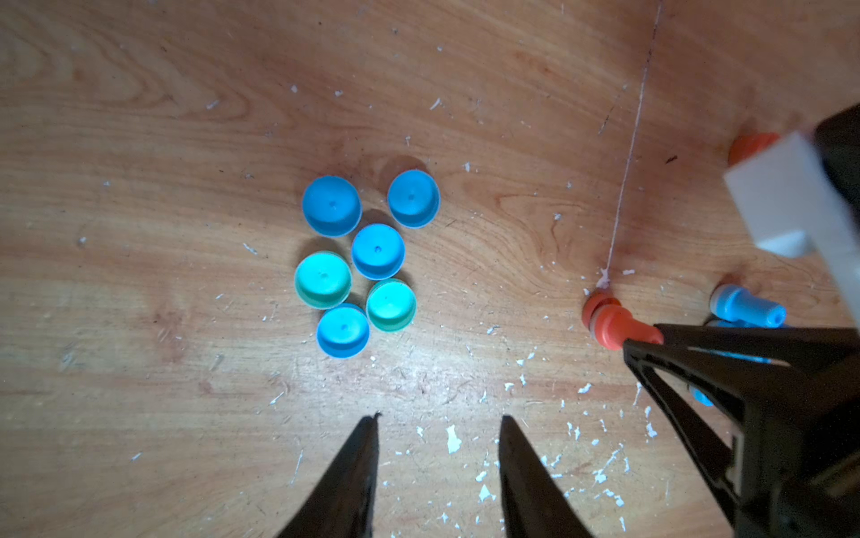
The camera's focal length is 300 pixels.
Which way, left or right, should the orange cap @ (748, 144) be dragged across the image to reach the blue cap @ (329, 200)?

left

Moving 19 centimetres along the pointing direction, do the gripper's fingertips overshoot the orange cap @ (748, 144)?

yes

